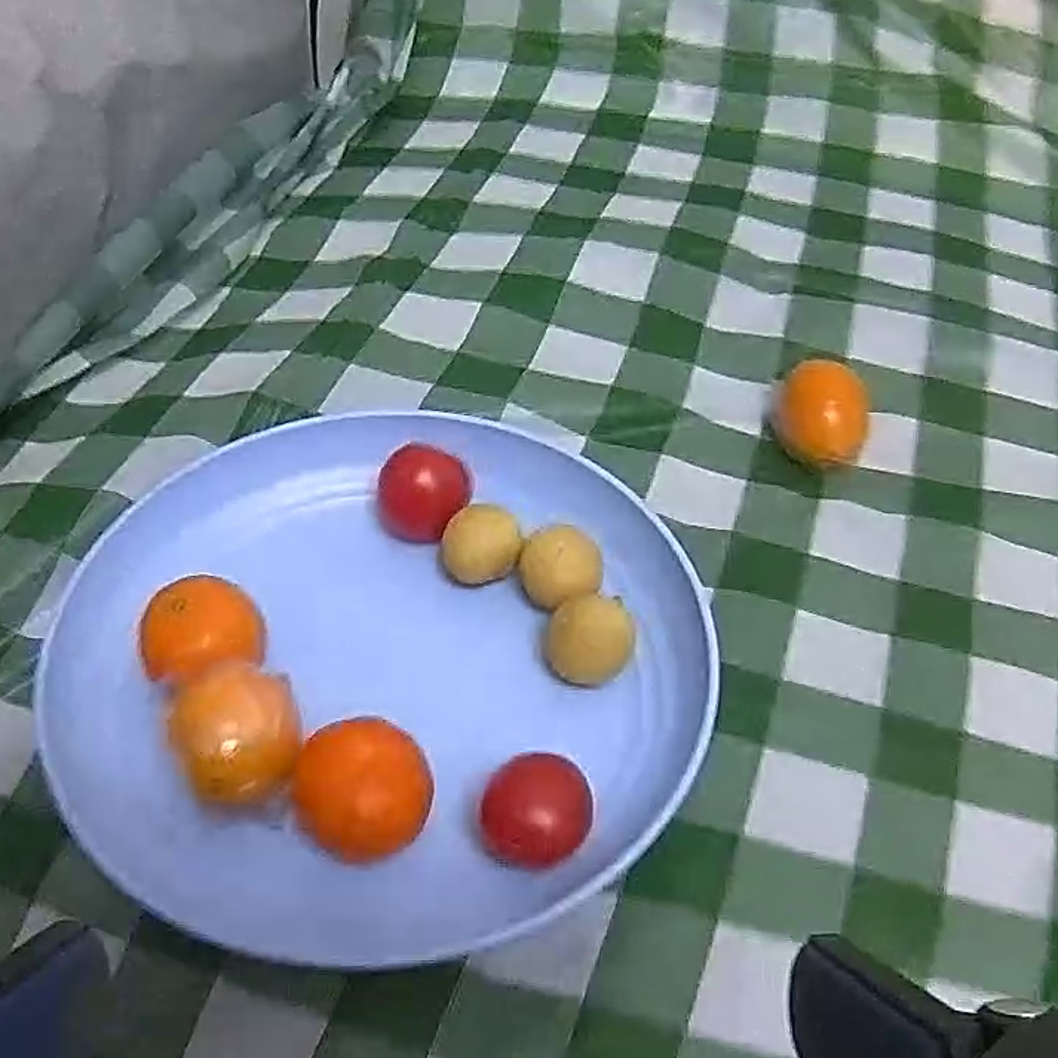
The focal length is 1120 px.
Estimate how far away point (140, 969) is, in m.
0.290
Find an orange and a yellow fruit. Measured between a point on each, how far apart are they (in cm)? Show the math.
Orange: pixel (365, 785), depth ≈ 28.7 cm
Yellow fruit: pixel (588, 638), depth ≈ 32.4 cm
Offset in the image plane ≈ 7.3 cm
Depth offset = 32.4 − 28.7 = 3.7 cm
Total distance = √(offset in the image plane² + depth offset²) = √(7.3² + 3.7²) = 8.2 cm
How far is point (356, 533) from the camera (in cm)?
37.0
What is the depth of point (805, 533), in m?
0.374
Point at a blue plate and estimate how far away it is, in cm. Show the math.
Location: (365, 618)
Edges: (36, 691), (717, 691)
Apparent size = 717 − 36 = 681 px
Real size ≈ 19.6 cm
Depth = focal length × real size ÷ apparent size = 1120 × 19.6 ÷ 681 = 32.2 cm
